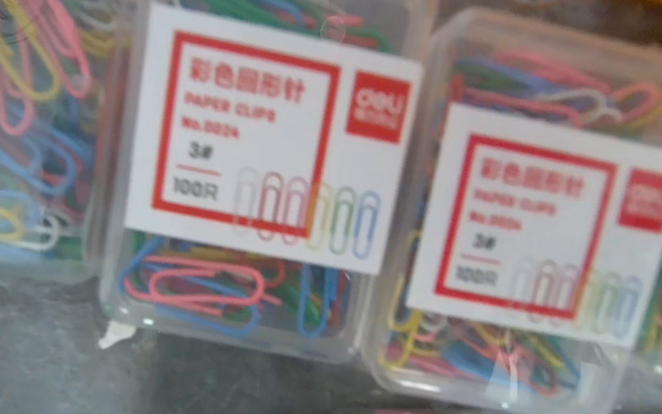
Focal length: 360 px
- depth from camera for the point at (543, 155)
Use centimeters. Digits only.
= 7.2
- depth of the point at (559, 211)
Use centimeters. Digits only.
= 7.4
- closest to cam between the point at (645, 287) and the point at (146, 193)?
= point at (146, 193)
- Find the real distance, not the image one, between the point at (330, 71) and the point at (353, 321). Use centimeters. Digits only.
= 4.3
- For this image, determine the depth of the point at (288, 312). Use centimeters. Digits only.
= 6.7
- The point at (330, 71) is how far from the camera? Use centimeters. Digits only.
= 6.3
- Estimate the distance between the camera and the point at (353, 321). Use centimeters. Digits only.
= 7.0
